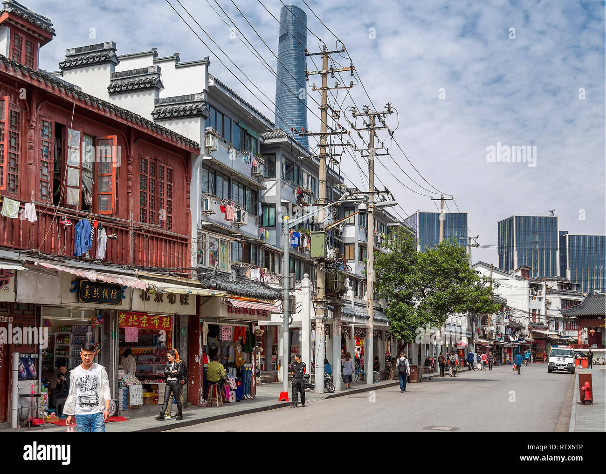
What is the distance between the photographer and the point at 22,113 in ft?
50.1

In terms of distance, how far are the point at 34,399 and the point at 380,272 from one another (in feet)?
100

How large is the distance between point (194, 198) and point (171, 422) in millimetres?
7701

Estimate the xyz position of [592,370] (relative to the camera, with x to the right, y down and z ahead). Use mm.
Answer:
(24685, 11419, 56469)

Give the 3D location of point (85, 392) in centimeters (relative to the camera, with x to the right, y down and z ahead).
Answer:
(-325, 233, 988)

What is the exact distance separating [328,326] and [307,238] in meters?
5.99

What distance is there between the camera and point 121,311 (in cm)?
1823

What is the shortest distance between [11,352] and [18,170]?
4.08 metres

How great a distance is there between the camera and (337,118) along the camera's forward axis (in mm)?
31547

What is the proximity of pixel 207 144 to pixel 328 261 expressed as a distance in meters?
7.40

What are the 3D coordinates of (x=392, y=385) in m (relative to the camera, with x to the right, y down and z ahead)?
(5.12, 8.51, 38.00)

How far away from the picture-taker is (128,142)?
18.8 m

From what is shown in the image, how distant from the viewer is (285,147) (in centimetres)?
4172

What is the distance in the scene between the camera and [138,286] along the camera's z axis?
16062 millimetres

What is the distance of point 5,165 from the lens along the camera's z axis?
14.2 meters

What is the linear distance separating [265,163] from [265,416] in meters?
23.4

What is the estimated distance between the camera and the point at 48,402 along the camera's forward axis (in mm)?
16281

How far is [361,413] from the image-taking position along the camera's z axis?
19.9 metres
